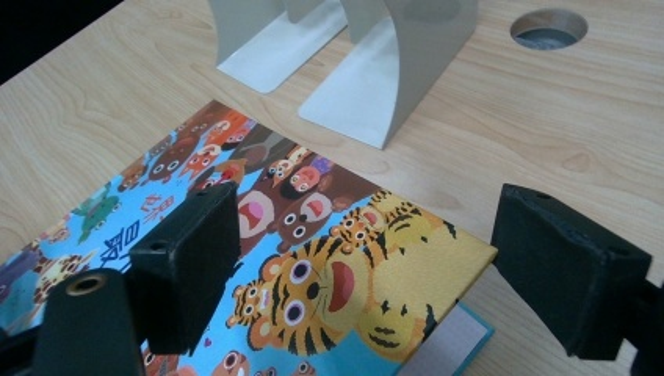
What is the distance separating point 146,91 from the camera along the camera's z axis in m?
0.350

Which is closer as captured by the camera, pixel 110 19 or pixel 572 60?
pixel 572 60

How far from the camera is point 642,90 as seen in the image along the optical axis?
0.667 ft

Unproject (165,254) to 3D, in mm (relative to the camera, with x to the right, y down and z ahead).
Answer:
(-32, 13, 66)

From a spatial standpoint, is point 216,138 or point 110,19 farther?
point 110,19

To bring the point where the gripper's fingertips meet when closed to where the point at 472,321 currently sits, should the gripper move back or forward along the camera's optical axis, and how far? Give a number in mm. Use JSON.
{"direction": "forward", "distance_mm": 46}

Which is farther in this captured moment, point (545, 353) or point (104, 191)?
point (104, 191)

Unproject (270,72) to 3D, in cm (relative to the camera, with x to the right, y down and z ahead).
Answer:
(-5.6, -10.4, 30.9)

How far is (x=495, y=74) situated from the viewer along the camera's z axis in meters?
0.240

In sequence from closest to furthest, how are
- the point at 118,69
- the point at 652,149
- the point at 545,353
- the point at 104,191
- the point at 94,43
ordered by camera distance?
1. the point at 545,353
2. the point at 652,149
3. the point at 104,191
4. the point at 118,69
5. the point at 94,43

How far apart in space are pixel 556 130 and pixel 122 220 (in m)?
0.289

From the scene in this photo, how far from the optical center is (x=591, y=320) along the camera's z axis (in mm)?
66

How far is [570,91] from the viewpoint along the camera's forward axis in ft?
0.709

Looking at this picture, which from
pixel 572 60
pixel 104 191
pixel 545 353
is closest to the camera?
pixel 545 353

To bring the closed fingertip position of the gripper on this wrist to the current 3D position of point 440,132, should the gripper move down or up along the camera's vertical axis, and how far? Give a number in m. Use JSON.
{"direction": "up", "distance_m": 0.043}

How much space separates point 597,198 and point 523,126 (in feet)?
0.194

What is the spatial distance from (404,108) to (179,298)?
194mm

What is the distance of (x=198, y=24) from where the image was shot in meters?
0.403

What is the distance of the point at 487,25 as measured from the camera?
0.884 feet

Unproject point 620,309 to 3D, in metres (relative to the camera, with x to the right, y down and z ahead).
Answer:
(0.055, 0.023, 0.065)

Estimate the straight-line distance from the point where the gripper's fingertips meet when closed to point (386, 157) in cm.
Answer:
11.9

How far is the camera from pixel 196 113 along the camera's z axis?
0.962 feet

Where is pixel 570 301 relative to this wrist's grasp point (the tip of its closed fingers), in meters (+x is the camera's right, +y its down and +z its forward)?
(0.041, 0.017, -0.042)

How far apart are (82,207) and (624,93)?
38.1 cm

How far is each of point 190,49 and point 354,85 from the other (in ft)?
0.709

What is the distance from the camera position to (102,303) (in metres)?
0.056

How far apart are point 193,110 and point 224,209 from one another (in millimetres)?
252
